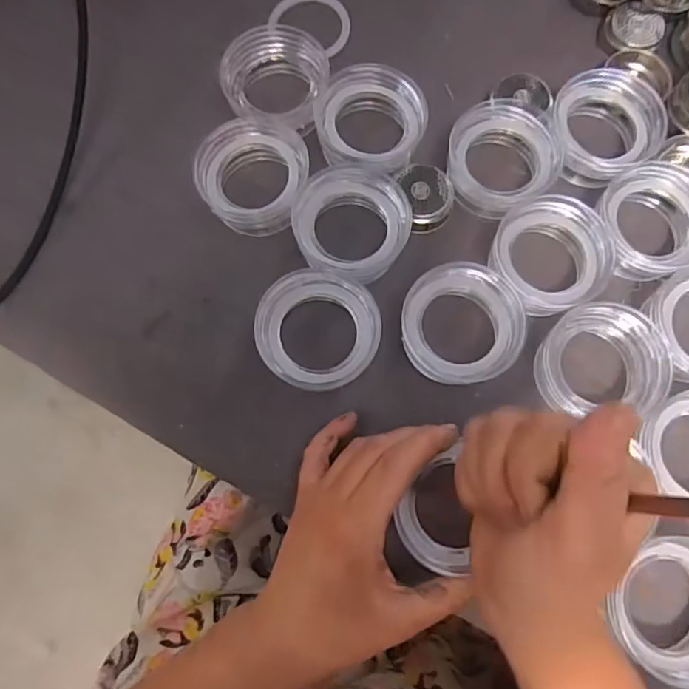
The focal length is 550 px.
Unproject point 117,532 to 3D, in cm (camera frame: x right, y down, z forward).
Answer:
(-45.5, 37.8, 110.8)

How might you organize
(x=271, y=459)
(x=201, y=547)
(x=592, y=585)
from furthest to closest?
(x=201, y=547)
(x=271, y=459)
(x=592, y=585)

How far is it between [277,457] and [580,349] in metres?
0.196

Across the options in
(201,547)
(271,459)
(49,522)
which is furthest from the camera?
(49,522)

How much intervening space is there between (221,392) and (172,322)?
5.2cm

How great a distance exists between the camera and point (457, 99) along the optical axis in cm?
37.4

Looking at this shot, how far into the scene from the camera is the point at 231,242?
1.208ft

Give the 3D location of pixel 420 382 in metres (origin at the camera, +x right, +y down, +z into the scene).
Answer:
(0.045, 0.023, 0.329)

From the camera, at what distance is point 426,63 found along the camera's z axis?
0.387 meters

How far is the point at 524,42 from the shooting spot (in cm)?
39.2

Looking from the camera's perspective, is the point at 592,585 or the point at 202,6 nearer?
the point at 592,585

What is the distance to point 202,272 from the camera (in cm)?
35.8

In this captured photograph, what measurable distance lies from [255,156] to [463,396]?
7.91 inches

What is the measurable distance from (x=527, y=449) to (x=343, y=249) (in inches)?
7.30

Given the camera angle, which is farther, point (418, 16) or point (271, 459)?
point (418, 16)

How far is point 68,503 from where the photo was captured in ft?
3.403

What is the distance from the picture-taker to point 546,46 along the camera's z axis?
39.0 centimetres

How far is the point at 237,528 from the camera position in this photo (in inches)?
16.36

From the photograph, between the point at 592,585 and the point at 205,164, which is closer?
the point at 592,585

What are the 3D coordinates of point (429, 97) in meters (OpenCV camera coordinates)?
(0.058, -0.169, 0.376)

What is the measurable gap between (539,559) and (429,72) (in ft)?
1.083

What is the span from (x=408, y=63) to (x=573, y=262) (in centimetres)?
18.0

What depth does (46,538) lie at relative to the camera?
3.248ft
